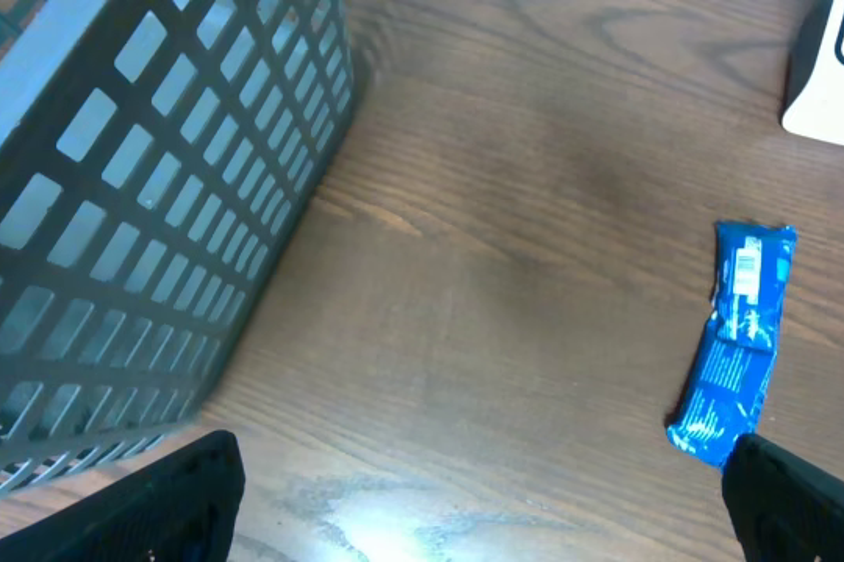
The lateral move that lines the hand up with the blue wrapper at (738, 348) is 19.2 centimeters right.
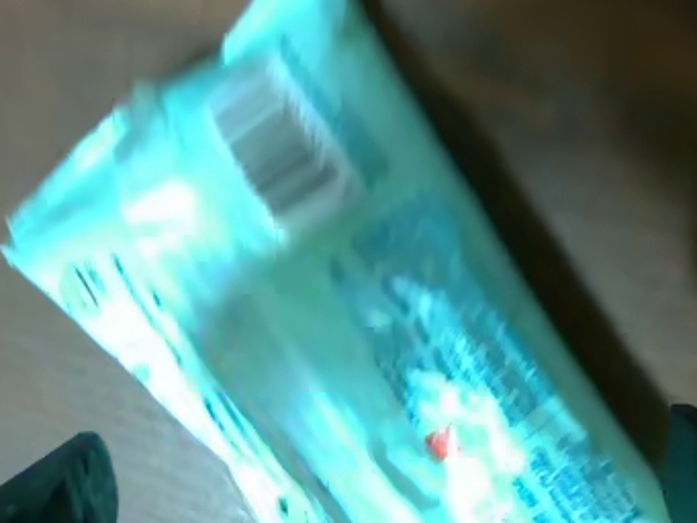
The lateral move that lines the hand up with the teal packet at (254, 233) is 1.8 centimeters left.
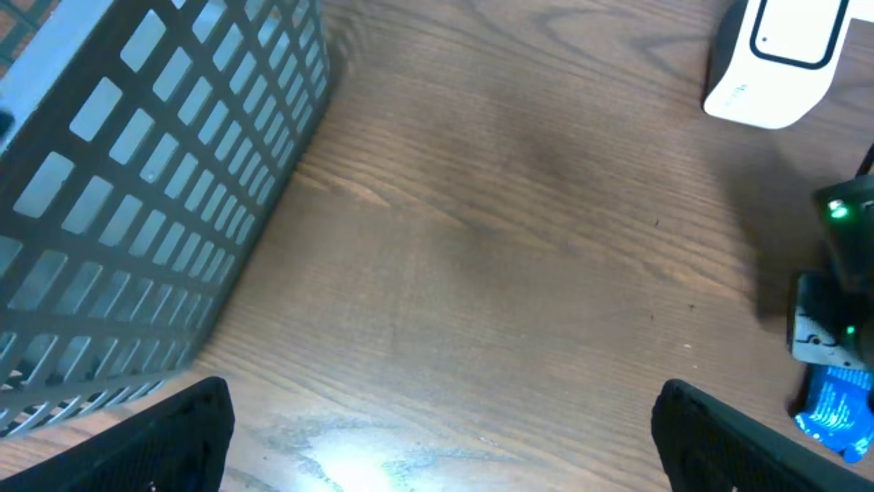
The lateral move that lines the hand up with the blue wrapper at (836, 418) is 32.1 centimeters right.
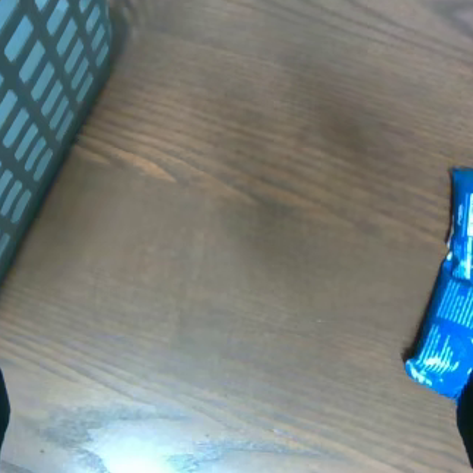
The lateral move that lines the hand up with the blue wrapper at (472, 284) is 19.2 centimeters right.
